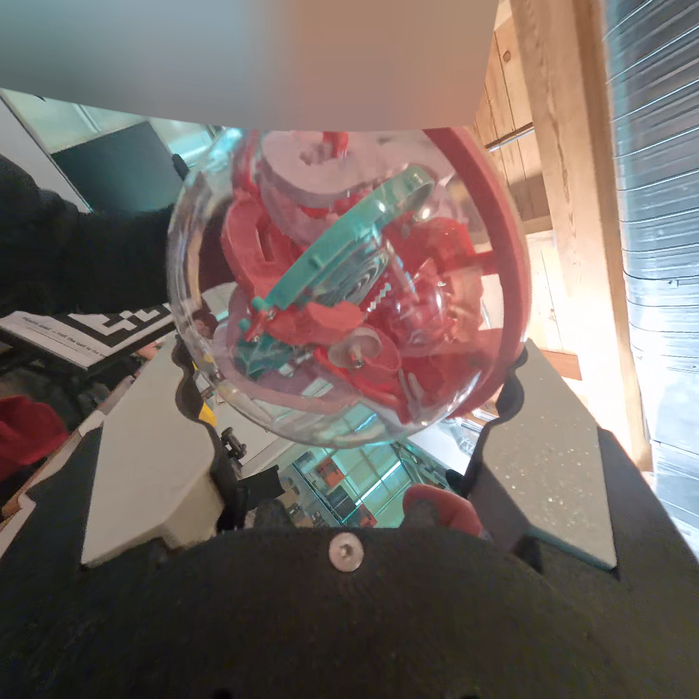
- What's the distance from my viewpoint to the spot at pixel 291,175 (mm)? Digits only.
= 89
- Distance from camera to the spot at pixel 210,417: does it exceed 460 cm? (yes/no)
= no
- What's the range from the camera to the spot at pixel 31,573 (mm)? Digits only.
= 50
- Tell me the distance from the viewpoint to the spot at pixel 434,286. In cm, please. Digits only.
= 9.5
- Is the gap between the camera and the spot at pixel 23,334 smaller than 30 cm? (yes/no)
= no
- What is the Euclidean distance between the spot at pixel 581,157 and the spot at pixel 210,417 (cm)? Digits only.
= 251.4
